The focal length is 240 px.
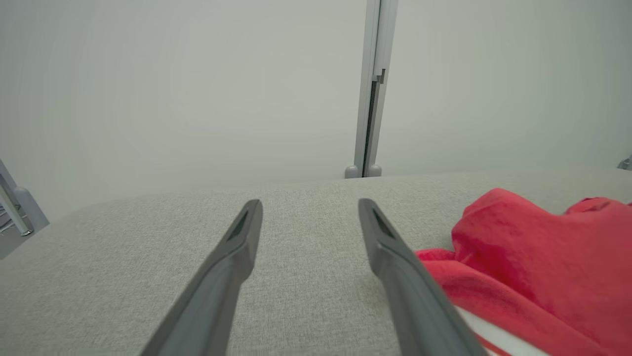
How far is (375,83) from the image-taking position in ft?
2.089

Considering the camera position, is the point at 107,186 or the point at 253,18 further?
the point at 107,186

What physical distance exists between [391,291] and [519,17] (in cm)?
82.9

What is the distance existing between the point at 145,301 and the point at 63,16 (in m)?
0.662

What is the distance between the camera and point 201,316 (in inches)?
2.28

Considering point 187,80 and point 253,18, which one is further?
point 187,80

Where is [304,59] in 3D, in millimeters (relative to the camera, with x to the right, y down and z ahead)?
(-26, -311, 575)

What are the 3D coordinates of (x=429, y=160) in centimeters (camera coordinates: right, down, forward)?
(35.5, -9.1, 75.4)

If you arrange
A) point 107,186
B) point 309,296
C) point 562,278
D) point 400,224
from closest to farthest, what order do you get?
point 562,278 < point 309,296 < point 400,224 < point 107,186

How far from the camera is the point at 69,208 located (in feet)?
2.274

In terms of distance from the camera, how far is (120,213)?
334 mm

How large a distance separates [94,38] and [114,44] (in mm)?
43

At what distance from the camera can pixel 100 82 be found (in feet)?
1.786

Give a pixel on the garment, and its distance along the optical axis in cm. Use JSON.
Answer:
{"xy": [533, 262], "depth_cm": 14.8}

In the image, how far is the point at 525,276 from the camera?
0.145 metres

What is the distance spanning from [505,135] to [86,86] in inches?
45.18

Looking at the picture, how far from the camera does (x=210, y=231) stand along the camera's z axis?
0.281 m

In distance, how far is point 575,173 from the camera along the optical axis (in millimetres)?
424
